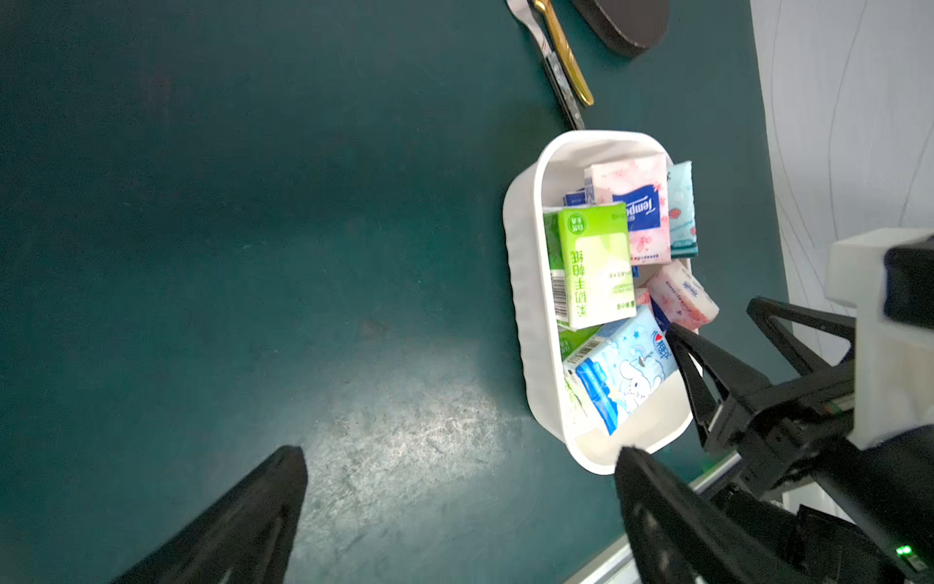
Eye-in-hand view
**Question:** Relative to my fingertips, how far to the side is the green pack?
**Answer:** 3.4 inches to the right.

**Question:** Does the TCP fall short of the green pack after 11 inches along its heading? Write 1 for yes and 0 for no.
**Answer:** 0

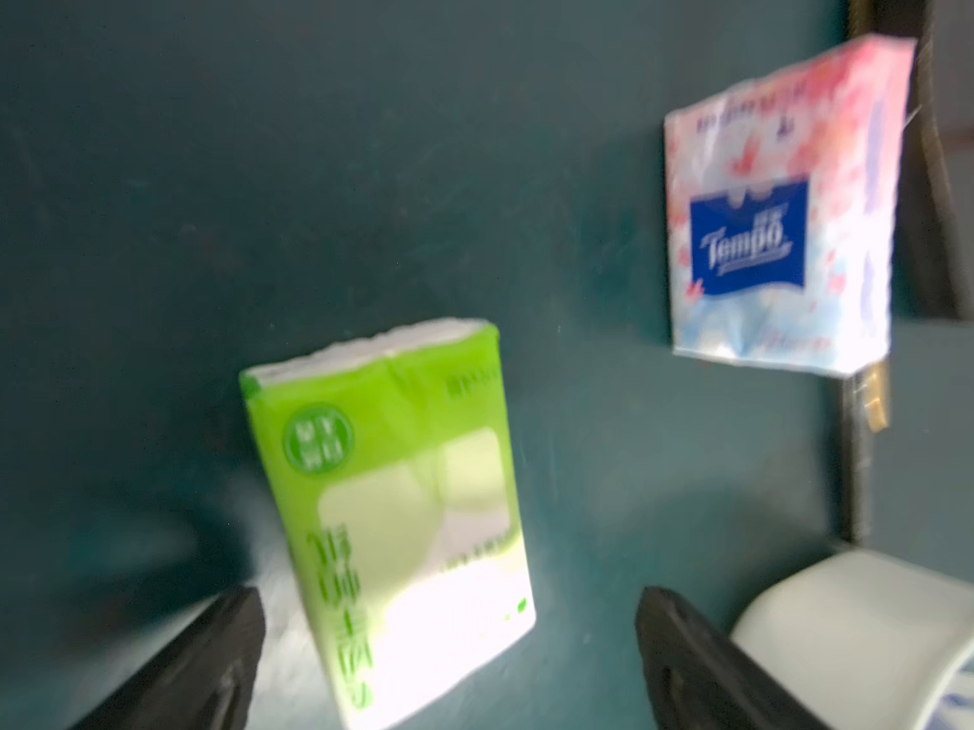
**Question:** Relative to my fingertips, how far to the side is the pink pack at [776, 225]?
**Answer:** 3.4 inches to the right.

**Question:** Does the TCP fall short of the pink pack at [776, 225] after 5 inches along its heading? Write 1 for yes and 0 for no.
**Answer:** 0

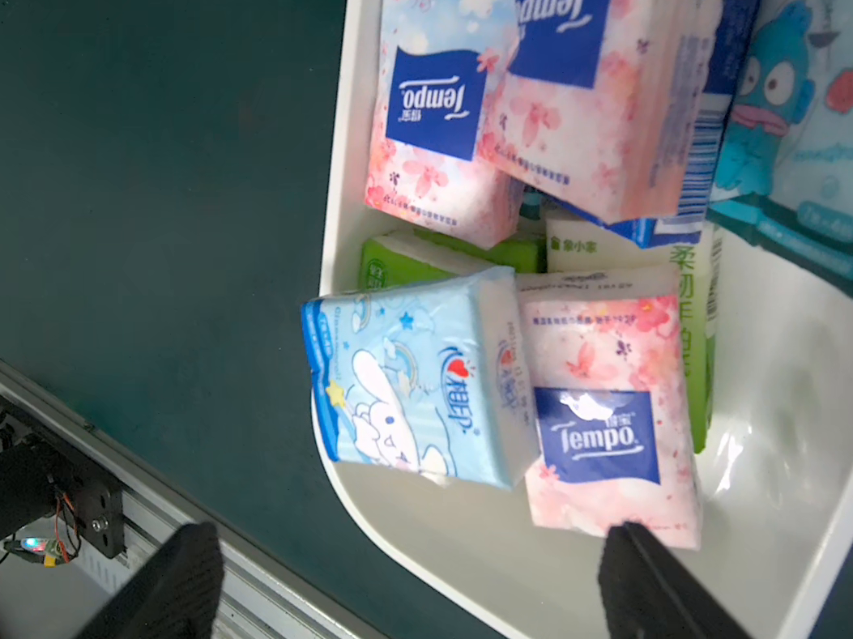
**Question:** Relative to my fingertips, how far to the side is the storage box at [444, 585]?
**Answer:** 0.5 inches to the right.

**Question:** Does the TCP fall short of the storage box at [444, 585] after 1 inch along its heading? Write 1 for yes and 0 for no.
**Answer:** 1

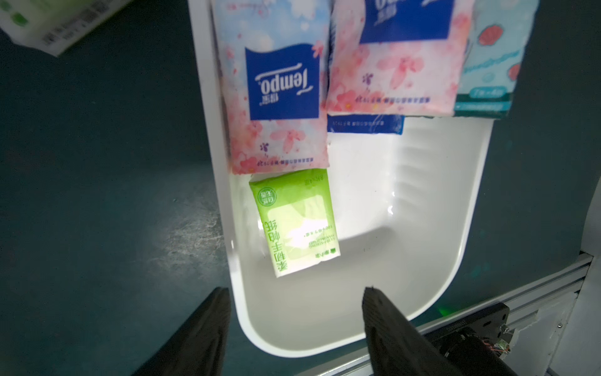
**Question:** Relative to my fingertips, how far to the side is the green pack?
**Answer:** 0.1 inches to the left.

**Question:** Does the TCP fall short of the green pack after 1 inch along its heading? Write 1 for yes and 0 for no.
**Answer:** 1

